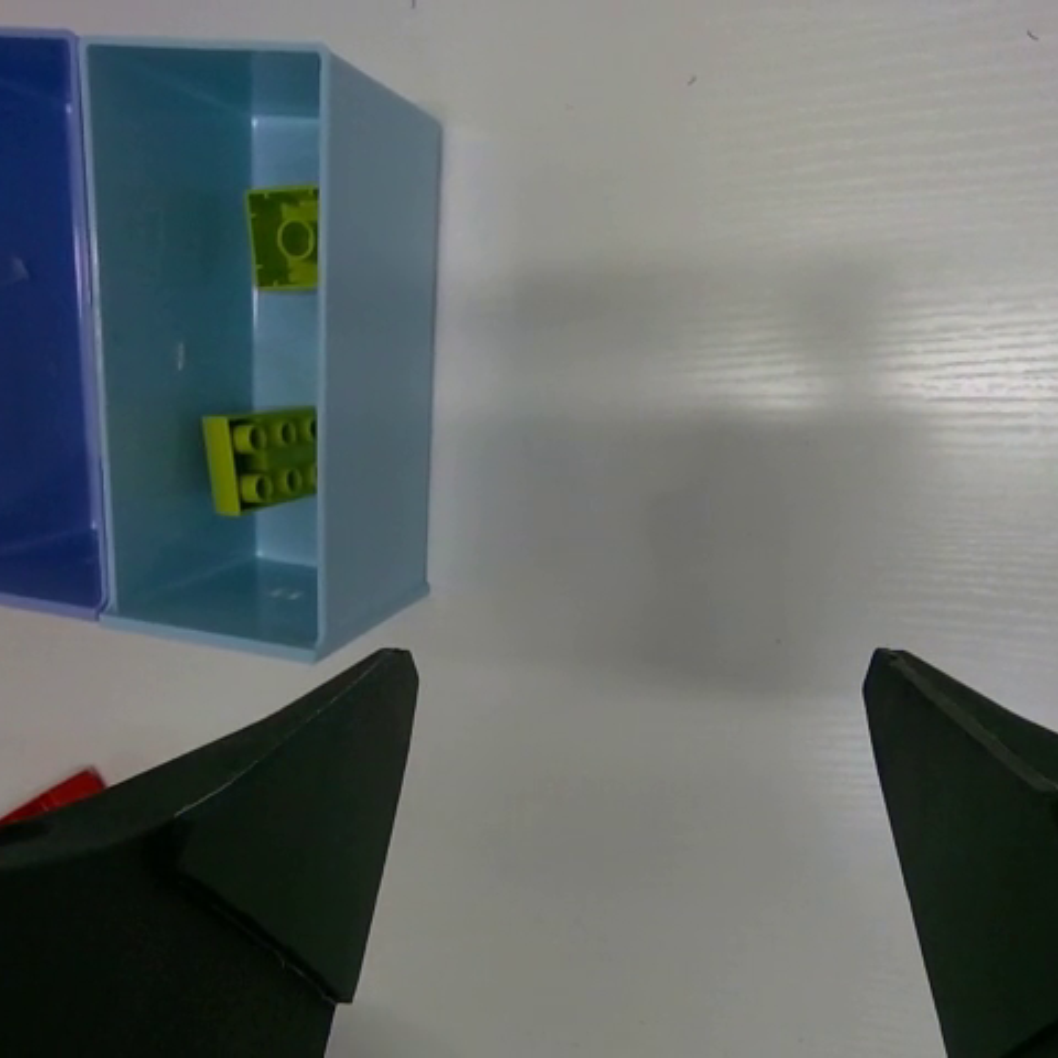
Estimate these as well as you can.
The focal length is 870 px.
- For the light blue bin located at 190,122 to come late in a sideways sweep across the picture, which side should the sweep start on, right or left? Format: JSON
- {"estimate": "right"}
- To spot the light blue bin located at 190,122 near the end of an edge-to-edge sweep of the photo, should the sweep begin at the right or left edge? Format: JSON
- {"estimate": "right"}
